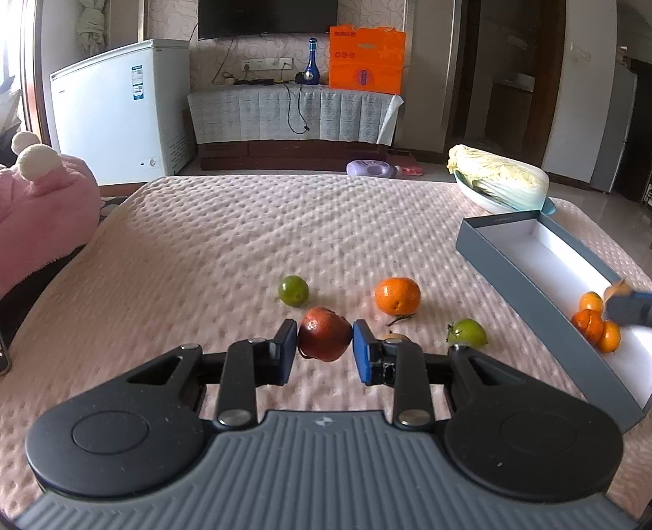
Query: Would you say the pink quilted table cover or the green tomato-like fruit at (x=293, y=288) is farther from the camera?
Result: the pink quilted table cover
Query: For a two-finger grasp, how wide is the green tomato-like fruit at (x=293, y=288) (cm)?
Result: around 2.8 cm
Query: Tell me if the orange fruit at (x=397, y=297) is wider than 3 cm. (yes/no)
Result: yes
